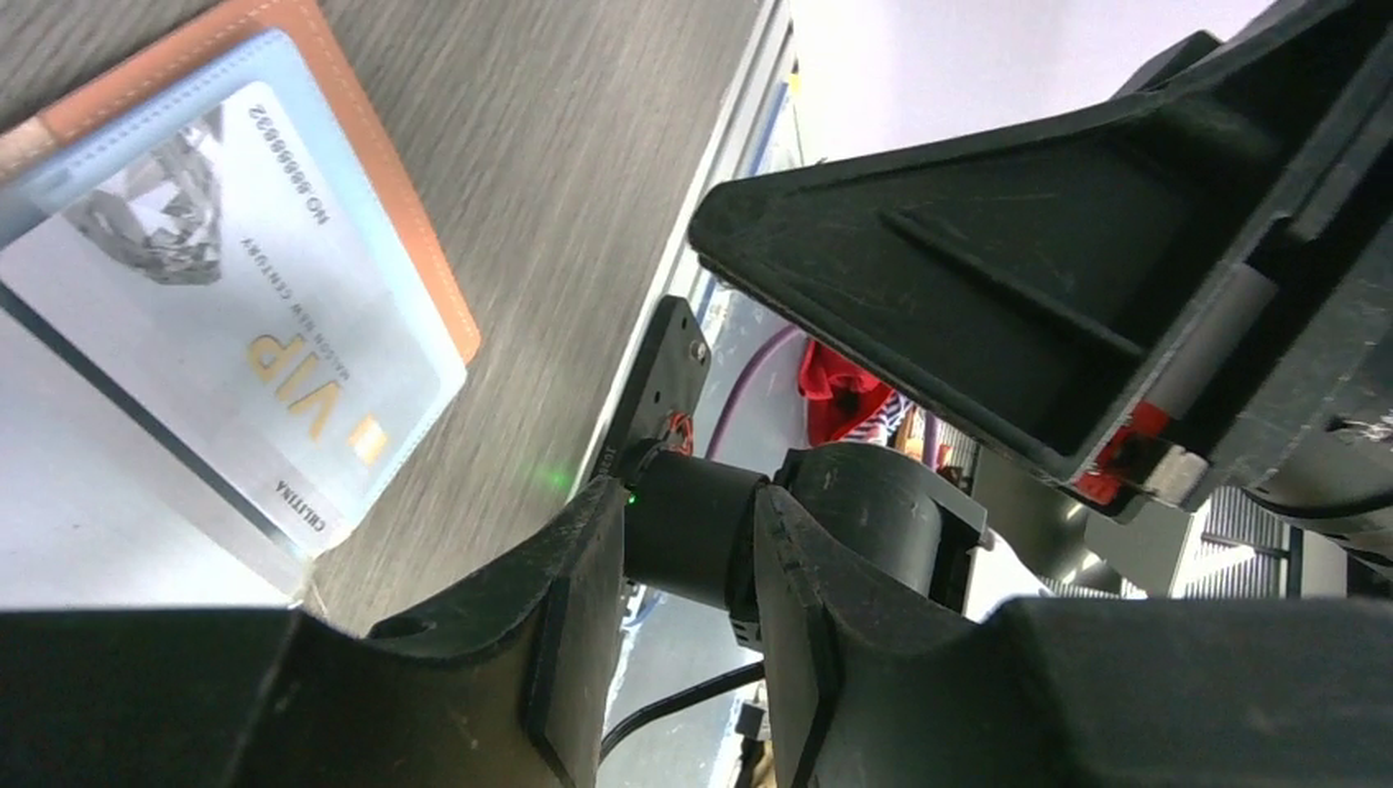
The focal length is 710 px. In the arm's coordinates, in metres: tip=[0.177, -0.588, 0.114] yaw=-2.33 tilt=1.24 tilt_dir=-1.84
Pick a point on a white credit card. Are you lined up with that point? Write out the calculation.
White credit card: at (206, 279)
Spot straight below the gripper: (400, 426)
Gap right in the picture ≈ -0.038 m
Gap up in the picture ≈ 0.046 m
Picture right, in the arm's axes = (cos(yaw), sin(yaw)) = (cos(-2.33), sin(-2.33)) = (-0.688, -0.725)
Picture up, in the arm's axes = (-sin(yaw), cos(yaw)) = (0.725, -0.688)
Move = gap right × picture right + gap up × picture up = -0.038 × (-0.688, -0.725) + 0.046 × (0.725, -0.688) = (0.059, -0.004) m
Target = tip + move = (0.177, -0.588) + (0.059, -0.004) = (0.236, -0.592) m
Length of the move = √(0.059² + (-0.004)²) = 0.059 m
Lined up (within 0.02 m)? 0.059 ≥ 0.02, so no
